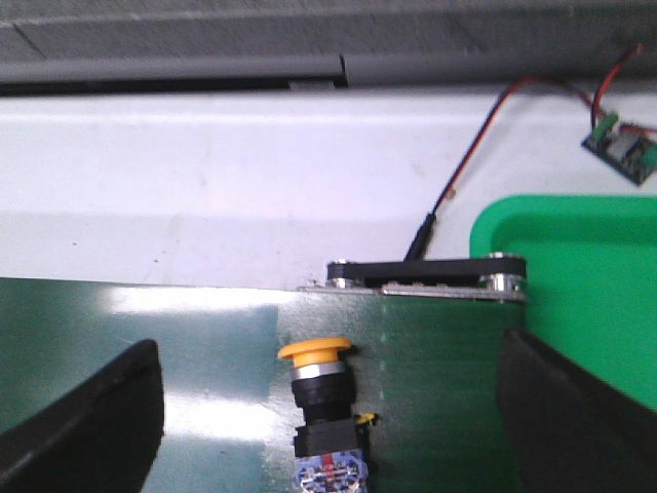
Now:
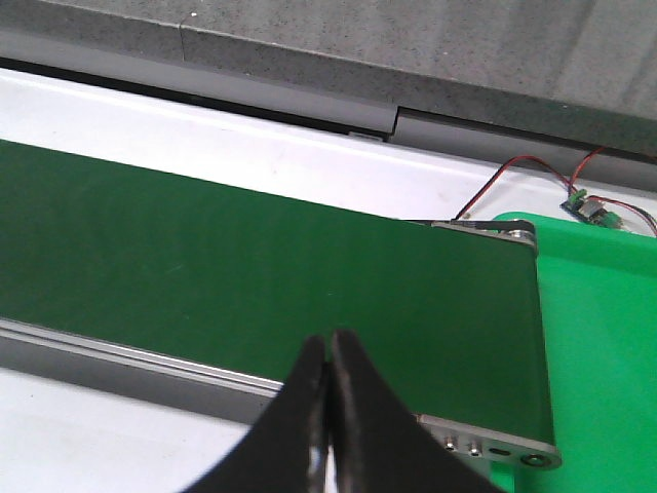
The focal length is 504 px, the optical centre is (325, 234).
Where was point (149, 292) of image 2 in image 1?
hidden
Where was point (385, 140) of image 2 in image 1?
[338, 83]
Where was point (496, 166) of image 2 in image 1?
[494, 93]
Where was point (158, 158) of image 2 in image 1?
[64, 194]
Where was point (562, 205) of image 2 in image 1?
[583, 144]
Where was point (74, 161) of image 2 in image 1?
out of view
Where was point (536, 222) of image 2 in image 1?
[538, 206]
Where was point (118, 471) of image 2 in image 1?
out of view
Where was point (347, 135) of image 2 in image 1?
[287, 89]
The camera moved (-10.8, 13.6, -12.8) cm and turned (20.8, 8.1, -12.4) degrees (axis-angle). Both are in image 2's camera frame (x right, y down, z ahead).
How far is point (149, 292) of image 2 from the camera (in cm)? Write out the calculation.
In image 1: hidden, so can't triangulate
Depth ≈ 32.0 cm
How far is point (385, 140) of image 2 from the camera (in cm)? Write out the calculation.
In image 1: (338, 83)
Lens distortion: small
Corrected for the turn = (338, 83) rotated by (-20.8, -8.1, 12.4) degrees = (279, 267)
Disparity in y = 267 - 140 = 127 px
Pixels from centre = 267 - 234 = 33 px
Depth = (focal length * move down - pixels from centre * move ahead) / disparity = (504 * 13.6 - 33 * (-12.8)) / 127 = (6854.4 - (-422.4)) / 127 = 7276.8 / 127 = 57.3 cm
